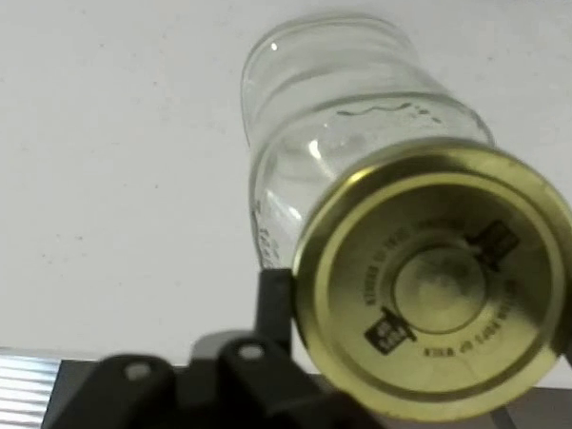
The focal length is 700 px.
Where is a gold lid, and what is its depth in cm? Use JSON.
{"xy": [440, 256], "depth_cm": 15.3}
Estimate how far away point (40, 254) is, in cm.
37.1
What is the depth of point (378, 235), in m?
0.152
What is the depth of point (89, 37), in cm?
31.9
